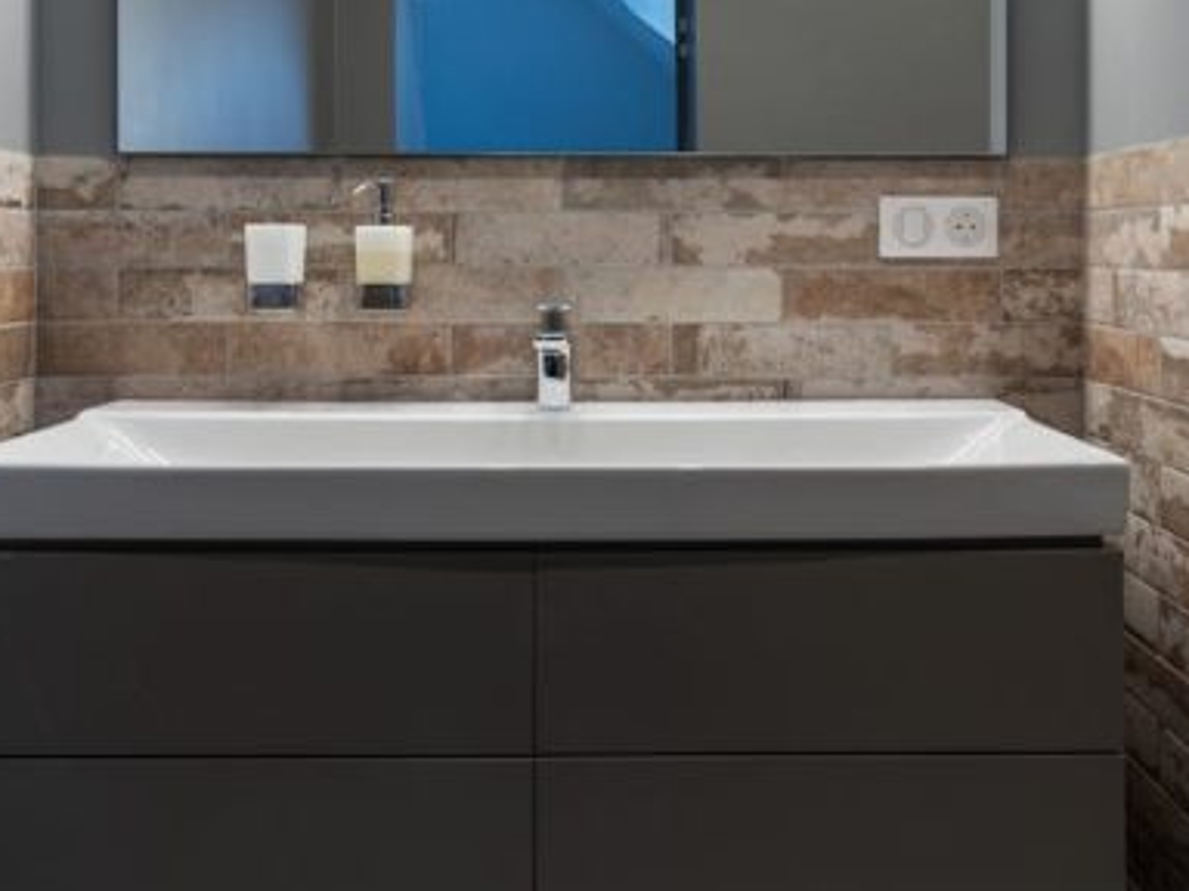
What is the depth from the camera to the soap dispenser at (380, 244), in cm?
207.8
